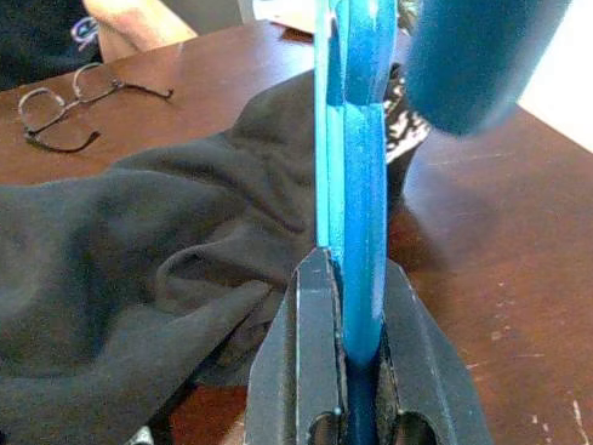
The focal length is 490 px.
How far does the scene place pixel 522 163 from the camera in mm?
361

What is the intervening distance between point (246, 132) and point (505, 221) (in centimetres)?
18.2

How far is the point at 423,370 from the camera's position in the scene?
71 mm

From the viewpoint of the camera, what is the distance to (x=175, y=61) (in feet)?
2.048

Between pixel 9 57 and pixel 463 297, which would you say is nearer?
pixel 463 297

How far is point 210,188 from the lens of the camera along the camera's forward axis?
0.297 metres

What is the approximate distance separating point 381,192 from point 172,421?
21.9 centimetres

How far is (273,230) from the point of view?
283 millimetres

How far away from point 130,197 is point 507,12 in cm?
24.1

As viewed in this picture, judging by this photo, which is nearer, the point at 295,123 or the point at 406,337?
the point at 406,337

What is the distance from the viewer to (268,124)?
31.5 centimetres

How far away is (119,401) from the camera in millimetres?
200

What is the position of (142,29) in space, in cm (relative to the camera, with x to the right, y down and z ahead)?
(-22.4, -28.1, 69.6)

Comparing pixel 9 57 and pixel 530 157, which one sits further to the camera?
pixel 9 57

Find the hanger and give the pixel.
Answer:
(349, 153)

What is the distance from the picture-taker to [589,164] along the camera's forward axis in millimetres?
338

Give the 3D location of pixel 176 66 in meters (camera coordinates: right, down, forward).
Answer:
(-0.152, -0.199, 0.611)

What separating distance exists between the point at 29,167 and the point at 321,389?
486 mm
